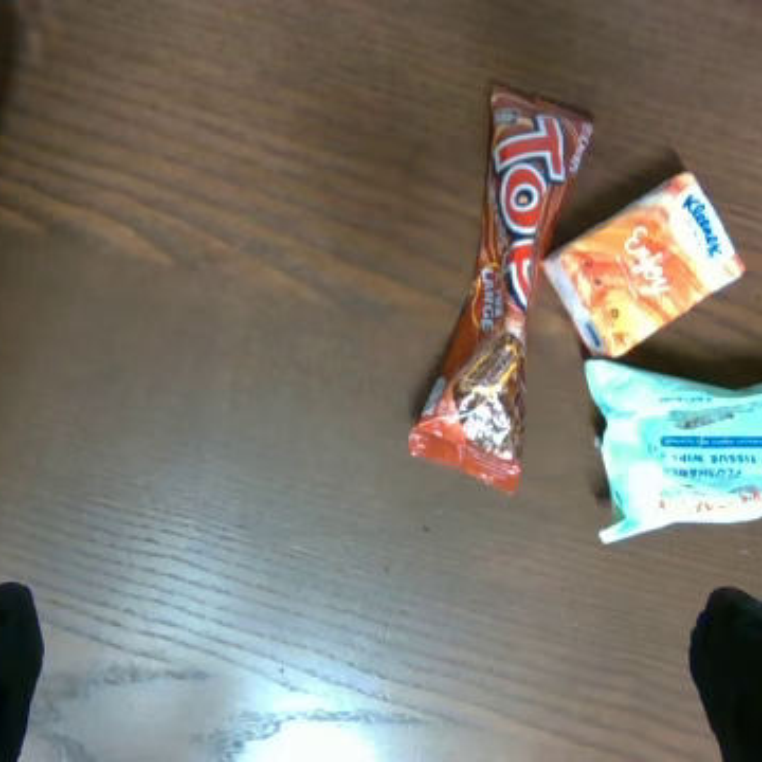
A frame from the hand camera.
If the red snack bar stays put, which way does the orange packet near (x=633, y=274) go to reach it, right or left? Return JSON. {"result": "left"}
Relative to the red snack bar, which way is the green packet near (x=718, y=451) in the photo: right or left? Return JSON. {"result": "right"}
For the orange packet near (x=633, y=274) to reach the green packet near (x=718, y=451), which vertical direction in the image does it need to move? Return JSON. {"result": "down"}
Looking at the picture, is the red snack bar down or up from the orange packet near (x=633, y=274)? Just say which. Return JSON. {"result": "down"}
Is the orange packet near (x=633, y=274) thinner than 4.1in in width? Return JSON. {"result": true}
